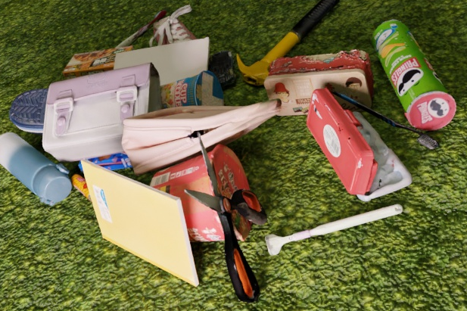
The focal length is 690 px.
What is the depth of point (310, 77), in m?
1.12
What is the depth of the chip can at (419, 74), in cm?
112.2
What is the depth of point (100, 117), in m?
1.16
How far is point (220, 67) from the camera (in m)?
1.33
